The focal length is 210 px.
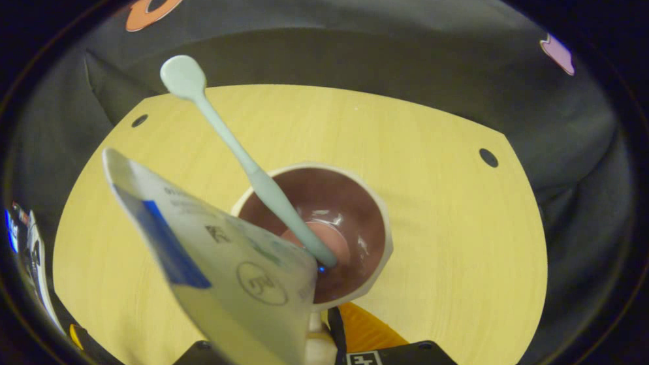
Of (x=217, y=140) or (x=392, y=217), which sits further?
(x=217, y=140)

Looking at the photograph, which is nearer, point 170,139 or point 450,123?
point 170,139

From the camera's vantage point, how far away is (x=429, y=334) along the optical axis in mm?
138

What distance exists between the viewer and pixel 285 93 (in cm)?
35.2

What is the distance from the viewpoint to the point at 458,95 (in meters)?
0.34

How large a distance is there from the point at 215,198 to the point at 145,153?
0.654ft

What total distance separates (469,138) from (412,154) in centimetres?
16.6

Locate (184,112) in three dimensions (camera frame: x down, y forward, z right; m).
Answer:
(-0.163, 0.316, -0.265)

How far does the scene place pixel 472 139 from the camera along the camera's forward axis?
32.3 centimetres

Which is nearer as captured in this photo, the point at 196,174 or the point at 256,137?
the point at 196,174

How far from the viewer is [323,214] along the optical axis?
15.1cm

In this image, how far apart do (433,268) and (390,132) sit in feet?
0.73

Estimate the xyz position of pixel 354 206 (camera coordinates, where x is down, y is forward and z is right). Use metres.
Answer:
(0.016, 0.129, 0.019)

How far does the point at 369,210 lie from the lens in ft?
0.38

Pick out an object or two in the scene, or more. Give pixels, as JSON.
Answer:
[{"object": "white toothpaste tube", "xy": [211, 258]}, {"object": "pale toothbrush", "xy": [244, 160]}]

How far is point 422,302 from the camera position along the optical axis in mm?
161

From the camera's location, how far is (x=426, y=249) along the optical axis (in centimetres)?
19.7

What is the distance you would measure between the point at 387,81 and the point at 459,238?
35.0 cm
